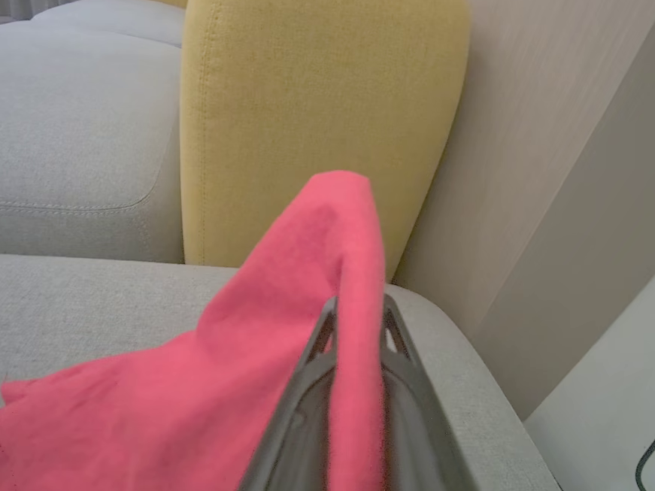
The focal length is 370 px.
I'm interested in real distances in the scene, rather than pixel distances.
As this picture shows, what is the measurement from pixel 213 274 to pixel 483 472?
11.24 inches

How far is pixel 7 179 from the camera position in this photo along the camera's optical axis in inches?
18.01

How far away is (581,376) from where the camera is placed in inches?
21.05

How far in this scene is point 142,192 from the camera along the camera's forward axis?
0.53 metres

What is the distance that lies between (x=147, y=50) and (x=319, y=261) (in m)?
1.25

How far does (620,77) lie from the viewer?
28.1cm

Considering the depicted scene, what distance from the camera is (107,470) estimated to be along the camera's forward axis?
15.1cm

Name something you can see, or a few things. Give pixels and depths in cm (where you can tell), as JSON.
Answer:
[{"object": "cushion", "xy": [316, 89], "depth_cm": 38.6}, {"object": "garment", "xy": [189, 398]}]

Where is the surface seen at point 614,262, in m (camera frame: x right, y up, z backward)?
(0.339, -0.019, -0.411)

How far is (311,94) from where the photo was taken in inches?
15.24

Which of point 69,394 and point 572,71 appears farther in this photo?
point 572,71

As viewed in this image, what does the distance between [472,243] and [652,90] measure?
0.21 meters

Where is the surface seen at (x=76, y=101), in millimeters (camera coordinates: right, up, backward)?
(-413, 236, -654)

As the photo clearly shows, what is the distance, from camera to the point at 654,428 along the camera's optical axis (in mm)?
429

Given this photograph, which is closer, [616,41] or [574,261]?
[616,41]

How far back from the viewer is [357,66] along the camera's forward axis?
38.2cm

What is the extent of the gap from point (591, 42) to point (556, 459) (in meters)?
0.60

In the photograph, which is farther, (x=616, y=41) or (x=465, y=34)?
(x=465, y=34)
